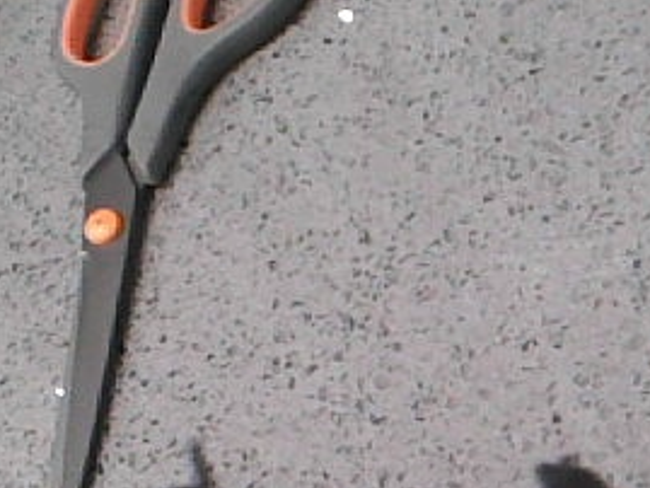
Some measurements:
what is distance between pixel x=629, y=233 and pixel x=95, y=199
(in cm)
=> 14.4 centimetres
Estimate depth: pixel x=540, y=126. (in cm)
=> 28.7 centimetres
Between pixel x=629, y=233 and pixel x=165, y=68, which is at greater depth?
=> pixel x=165, y=68
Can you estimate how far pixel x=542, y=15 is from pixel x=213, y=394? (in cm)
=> 12.8 centimetres
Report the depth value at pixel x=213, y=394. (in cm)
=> 28.2 centimetres
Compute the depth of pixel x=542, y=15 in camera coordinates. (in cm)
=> 30.5 centimetres
